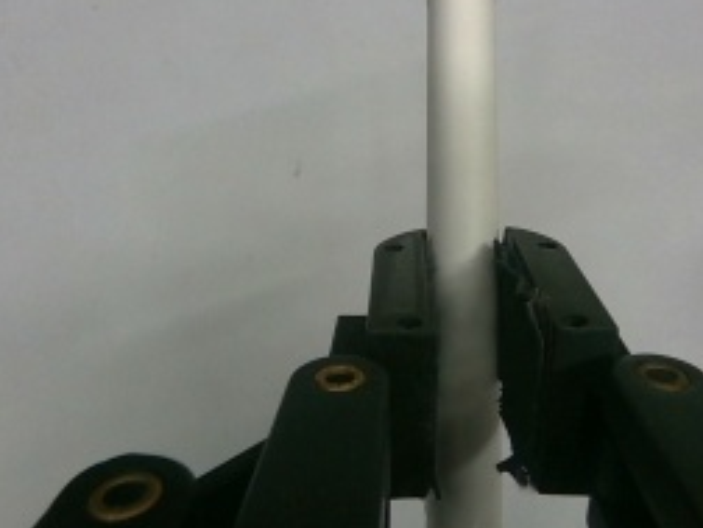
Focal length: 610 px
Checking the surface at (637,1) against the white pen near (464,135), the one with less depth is the white pen near (464,135).
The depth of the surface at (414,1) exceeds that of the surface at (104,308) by 4.4 centimeters.
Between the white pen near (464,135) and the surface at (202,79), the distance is 17.2 centimeters.
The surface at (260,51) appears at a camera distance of 24.5 centimeters.
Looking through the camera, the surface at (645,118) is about 22.3 centimeters away.
